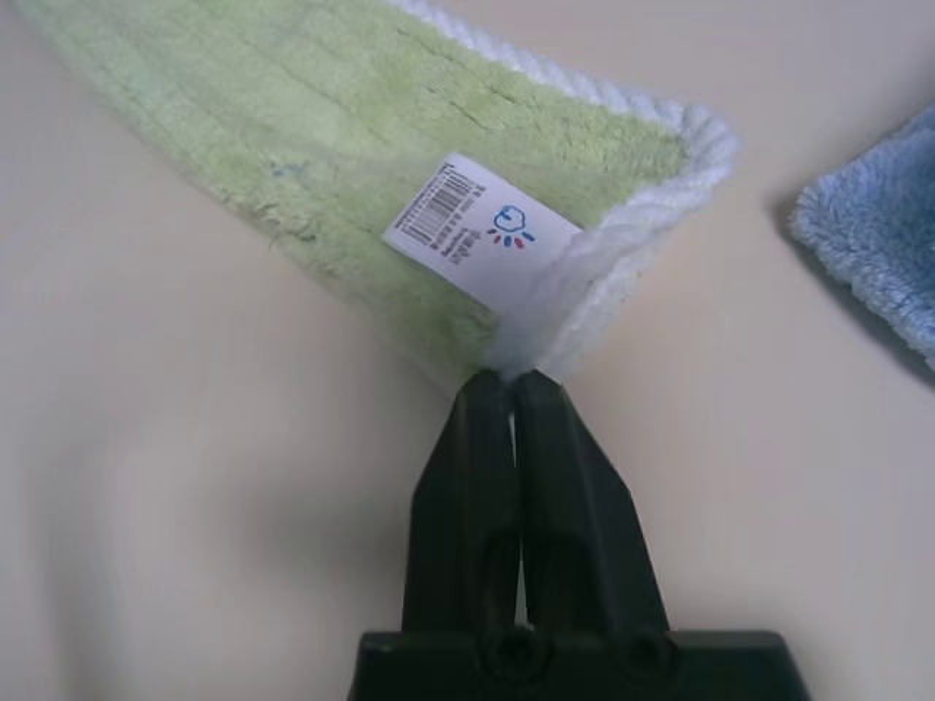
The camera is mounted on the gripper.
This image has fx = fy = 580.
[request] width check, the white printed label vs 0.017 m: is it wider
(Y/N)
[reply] Y
